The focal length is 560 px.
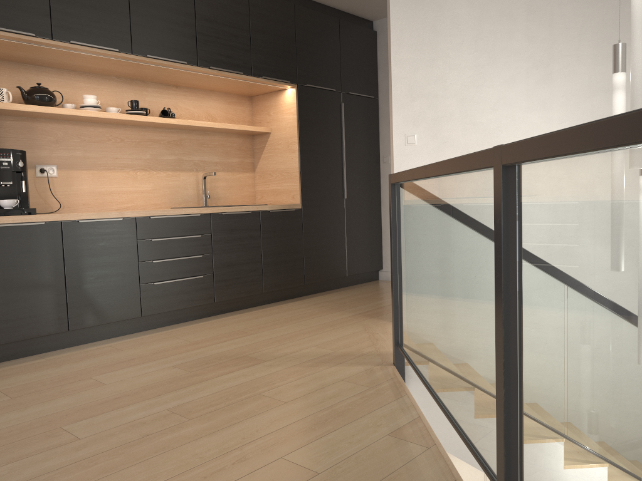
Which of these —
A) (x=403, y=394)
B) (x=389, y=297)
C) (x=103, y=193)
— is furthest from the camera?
(x=389, y=297)

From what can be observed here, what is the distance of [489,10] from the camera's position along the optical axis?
3764 mm

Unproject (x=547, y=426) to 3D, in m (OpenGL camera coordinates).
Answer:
(0.48, -0.39, -1.17)

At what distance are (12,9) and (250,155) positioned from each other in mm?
2426

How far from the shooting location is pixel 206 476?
1809 mm

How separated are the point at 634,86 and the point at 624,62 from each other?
0.22 metres

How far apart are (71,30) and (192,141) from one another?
1.50 m

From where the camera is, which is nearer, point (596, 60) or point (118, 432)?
point (118, 432)

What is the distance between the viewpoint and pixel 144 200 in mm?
4484

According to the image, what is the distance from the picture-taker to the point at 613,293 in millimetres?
907

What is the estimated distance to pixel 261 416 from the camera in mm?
2297

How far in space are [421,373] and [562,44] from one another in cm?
268

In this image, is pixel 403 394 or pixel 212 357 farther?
pixel 212 357

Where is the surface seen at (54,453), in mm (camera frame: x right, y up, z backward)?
(-963, -773, -2012)

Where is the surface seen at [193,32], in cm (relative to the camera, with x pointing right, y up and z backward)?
(-94, 153, -409)

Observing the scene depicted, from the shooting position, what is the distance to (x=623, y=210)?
87 centimetres

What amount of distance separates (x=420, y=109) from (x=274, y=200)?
1.85m

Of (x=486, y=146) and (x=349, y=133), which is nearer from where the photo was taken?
(x=486, y=146)

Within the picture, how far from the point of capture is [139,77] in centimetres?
434

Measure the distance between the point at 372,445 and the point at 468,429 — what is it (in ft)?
1.33

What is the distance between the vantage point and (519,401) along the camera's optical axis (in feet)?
4.32

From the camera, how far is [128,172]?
437 centimetres

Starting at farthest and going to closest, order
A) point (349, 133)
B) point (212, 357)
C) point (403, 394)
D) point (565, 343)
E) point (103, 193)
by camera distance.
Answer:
1. point (349, 133)
2. point (103, 193)
3. point (212, 357)
4. point (403, 394)
5. point (565, 343)
